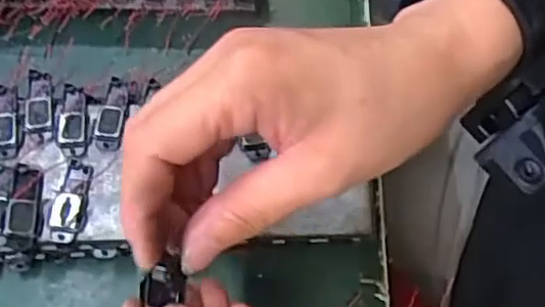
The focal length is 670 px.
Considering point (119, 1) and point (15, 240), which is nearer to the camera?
point (15, 240)

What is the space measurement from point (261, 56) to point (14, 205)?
15.4 centimetres

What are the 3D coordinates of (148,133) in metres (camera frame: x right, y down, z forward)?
(-0.040, -0.006, 0.217)

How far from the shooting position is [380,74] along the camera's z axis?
0.229m

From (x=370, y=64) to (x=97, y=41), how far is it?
0.655 feet

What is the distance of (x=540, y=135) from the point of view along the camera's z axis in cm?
26.0

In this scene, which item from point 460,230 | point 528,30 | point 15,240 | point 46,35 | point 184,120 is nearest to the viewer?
point 184,120

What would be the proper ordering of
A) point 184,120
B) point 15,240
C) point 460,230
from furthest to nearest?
1. point 460,230
2. point 15,240
3. point 184,120

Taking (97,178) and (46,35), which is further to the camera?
(46,35)

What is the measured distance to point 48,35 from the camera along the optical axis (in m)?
0.370

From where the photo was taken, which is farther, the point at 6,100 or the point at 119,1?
the point at 119,1

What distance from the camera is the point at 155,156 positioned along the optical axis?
21.5 centimetres

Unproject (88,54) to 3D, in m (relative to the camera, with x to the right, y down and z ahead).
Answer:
(-0.104, -0.056, 0.377)

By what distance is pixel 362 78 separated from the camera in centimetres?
22.6

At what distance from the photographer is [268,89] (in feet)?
0.714

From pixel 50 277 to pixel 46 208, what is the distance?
39 mm

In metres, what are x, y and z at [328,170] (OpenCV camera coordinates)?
(0.020, 0.006, 0.231)

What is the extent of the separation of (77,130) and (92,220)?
4.6 centimetres

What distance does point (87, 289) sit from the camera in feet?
1.065

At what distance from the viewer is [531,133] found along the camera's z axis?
259 millimetres

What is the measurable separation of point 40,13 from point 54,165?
0.098 meters

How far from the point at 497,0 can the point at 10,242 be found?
232 mm

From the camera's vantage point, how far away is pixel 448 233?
51.9 centimetres
